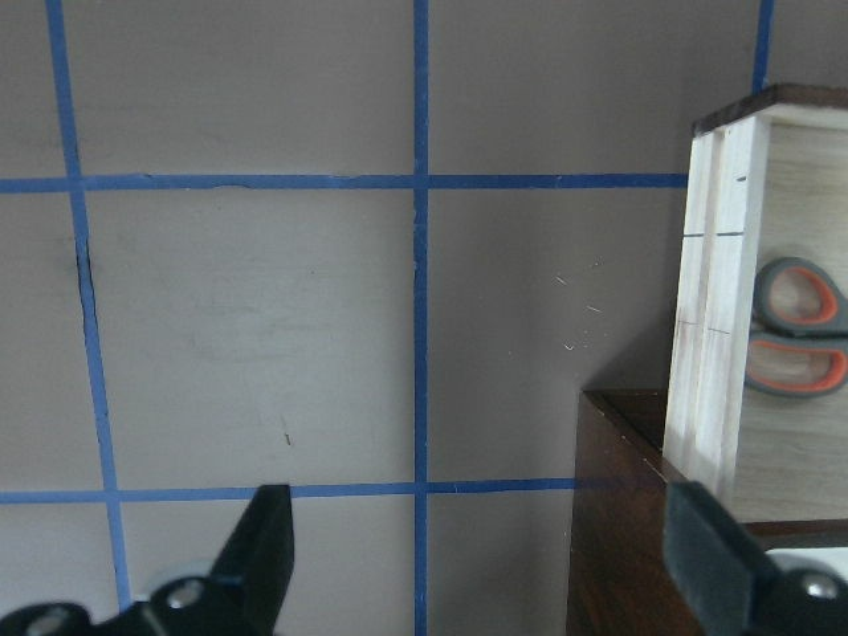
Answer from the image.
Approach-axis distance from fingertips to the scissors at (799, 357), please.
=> 217 millimetres
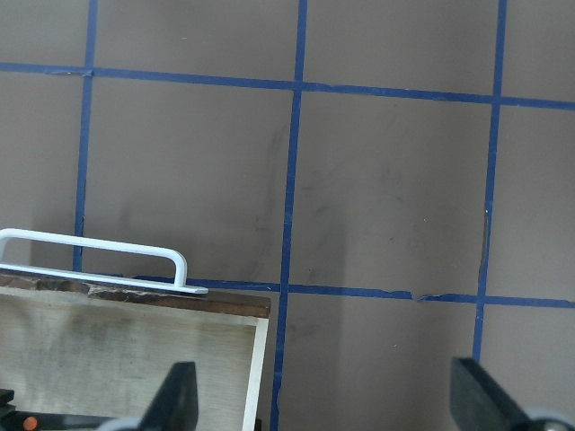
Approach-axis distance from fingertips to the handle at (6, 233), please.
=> 192 millimetres
